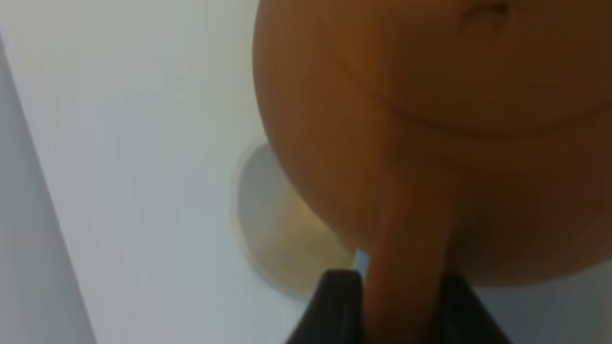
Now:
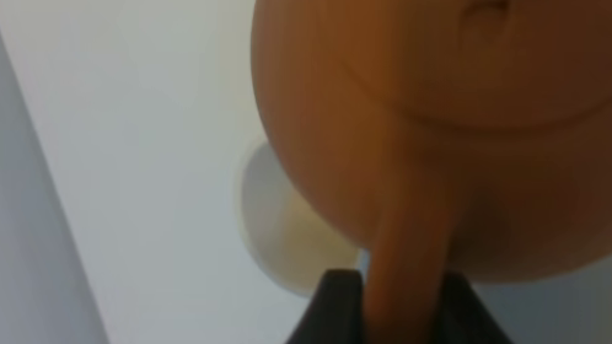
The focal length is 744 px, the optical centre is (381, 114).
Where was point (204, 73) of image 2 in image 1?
[206, 71]
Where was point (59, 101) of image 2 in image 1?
[56, 93]
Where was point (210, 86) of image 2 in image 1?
[211, 85]
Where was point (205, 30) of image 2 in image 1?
[209, 28]
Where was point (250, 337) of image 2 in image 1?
[238, 336]
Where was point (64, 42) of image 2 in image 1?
[64, 35]
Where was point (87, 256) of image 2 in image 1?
[76, 250]
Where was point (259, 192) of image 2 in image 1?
[259, 190]
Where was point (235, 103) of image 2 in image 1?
[235, 103]
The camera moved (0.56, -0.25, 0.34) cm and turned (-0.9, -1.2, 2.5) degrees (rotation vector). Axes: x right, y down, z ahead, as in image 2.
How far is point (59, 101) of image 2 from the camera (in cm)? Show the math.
Match in image 1: (56, 93)
Lens distortion: small
Corrected for the turn = (56, 93) rotated by (0.9, 1.2, -2.5) degrees = (73, 95)
Shift in x = 73 − 59 = 14 px
Pixels from centre = 73 − 381 = -308 px
Depth = (focal length × move right − pixels from centre × move ahead) / shift = (744 × 0.56 − (-308) × 0.34) / 14 = (416.64 − (-104.72)) / 14 = 521.36 / 14 = 37.2 cm
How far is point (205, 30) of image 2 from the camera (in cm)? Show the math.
Match in image 1: (209, 28)
Lens distortion: small
Corrected for the turn = (209, 28) rotated by (0.9, 1.2, -2.5) degrees = (221, 24)
Shift in x = 221 − 205 = 16 px
Pixels from centre = 221 − 381 = -160 px
Depth = (focal length × move right − pixels from centre × move ahead) / shift = (744 × 0.56 − (-160) × 0.34) / 16 = (416.64 − (-54.4)) / 16 = 471.04 / 16 = 29.4 cm
